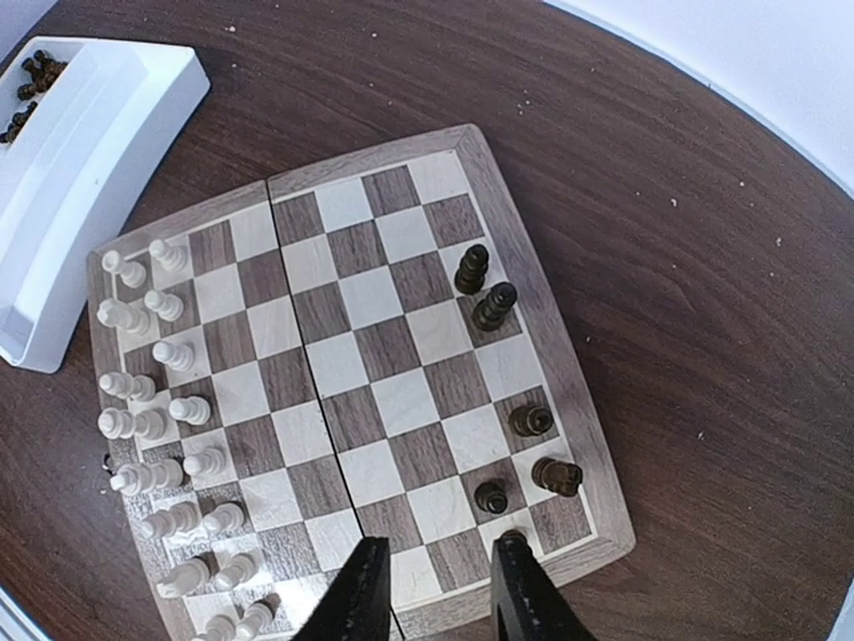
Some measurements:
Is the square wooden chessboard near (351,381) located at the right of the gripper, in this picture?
Nope
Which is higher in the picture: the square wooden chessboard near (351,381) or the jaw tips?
The square wooden chessboard near (351,381)
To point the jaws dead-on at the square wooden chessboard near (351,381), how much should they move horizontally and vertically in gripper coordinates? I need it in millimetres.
left 46 and down 41
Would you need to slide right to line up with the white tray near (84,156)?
Nope
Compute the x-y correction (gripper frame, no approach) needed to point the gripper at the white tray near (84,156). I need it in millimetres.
left 296 and up 95
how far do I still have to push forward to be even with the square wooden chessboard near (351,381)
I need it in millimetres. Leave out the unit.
143
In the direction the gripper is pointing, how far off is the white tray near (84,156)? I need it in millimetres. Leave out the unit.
252
